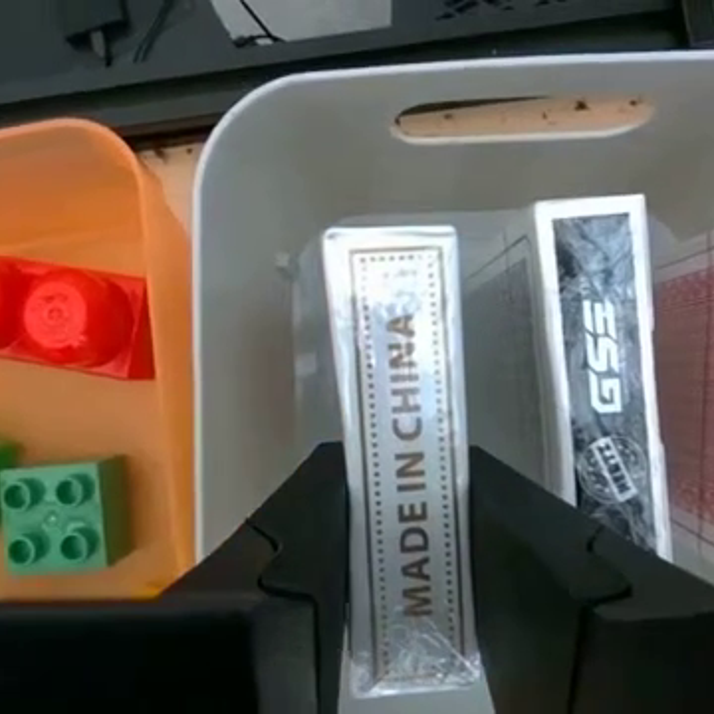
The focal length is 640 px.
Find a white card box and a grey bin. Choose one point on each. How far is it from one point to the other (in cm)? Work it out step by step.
White card box: pixel (395, 397), depth ≈ 8.8 cm
Grey bin: pixel (278, 237), depth ≈ 17.5 cm
Offset across the image ≈ 4.6 cm
Depth offset = 17.5 - 8.8 = 8.7 cm
Total distance = √(offset across the image² + depth offset²) = √(4.6² + 8.7²) = 9.8 cm
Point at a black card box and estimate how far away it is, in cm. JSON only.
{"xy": [599, 377], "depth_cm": 10.7}
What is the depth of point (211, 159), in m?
0.125
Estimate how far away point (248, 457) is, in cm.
14.8
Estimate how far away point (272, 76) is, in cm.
19.4
